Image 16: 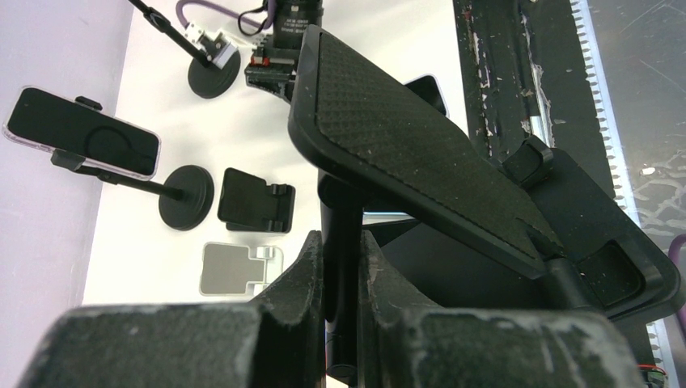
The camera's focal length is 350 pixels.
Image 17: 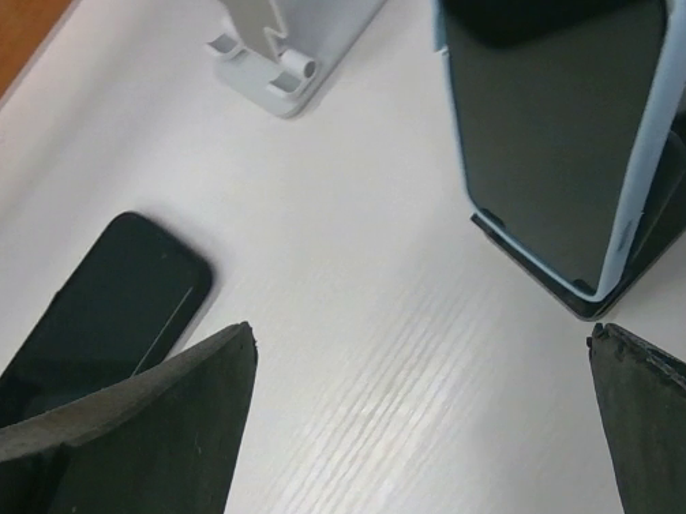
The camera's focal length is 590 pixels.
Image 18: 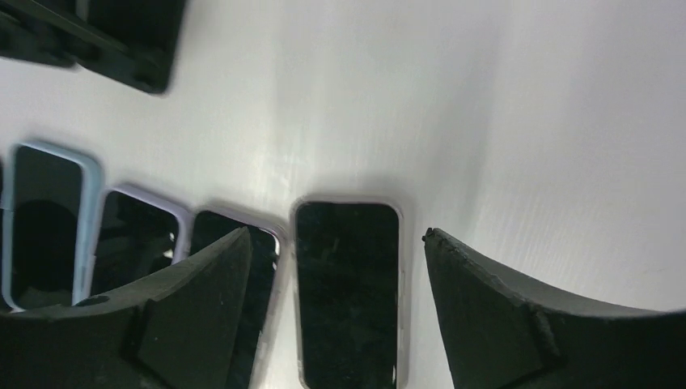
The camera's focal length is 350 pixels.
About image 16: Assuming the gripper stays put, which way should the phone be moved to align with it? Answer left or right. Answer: Right.
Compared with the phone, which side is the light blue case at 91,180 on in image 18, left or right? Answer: Left.
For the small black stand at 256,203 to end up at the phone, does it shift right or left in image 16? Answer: Left.
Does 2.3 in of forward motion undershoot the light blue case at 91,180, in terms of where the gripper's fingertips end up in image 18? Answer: Yes.
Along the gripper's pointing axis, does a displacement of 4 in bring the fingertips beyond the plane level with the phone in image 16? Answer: No.
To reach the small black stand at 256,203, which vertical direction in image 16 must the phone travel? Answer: Down.
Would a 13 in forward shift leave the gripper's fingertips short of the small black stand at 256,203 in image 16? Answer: No.
